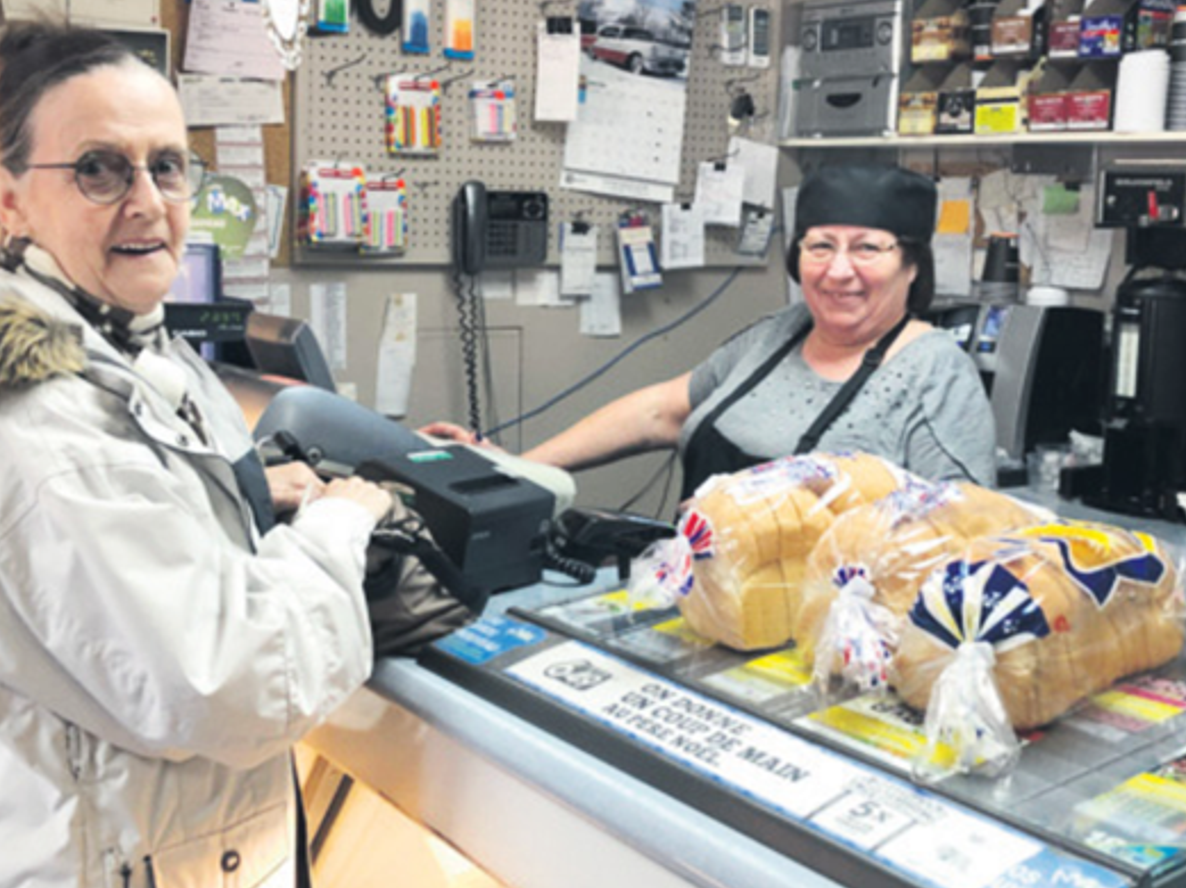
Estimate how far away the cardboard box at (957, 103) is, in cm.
411.3
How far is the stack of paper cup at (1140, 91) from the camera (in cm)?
348.8
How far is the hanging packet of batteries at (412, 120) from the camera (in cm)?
395.9
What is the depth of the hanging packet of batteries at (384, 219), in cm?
395.3
